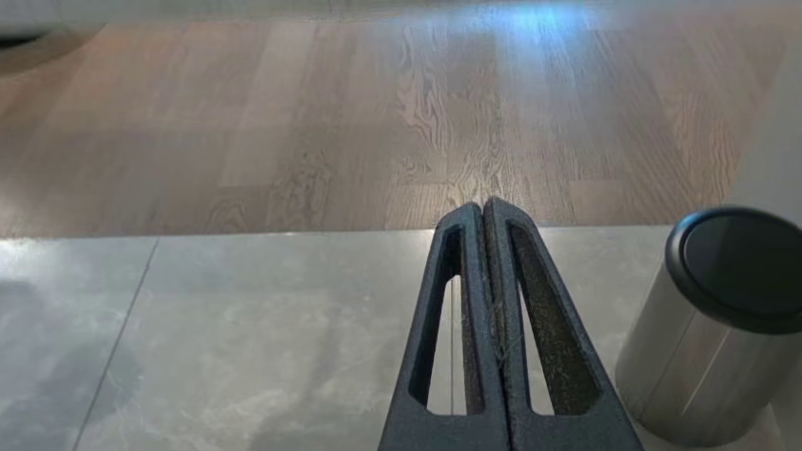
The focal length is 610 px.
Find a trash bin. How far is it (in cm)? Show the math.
Pixel: (742, 297)
Edge pixels: (653, 281), (787, 372)
Size in pixels = √((787 - 653)² + (372 - 281)²) = 162 px
Actual size ≈ 18.6 cm
Depth = focal length × actual size / size in pixels = 610 × 18.6 / 162 = 70.0 cm
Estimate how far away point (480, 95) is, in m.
1.361
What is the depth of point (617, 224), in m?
1.107
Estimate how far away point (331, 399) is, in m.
0.916
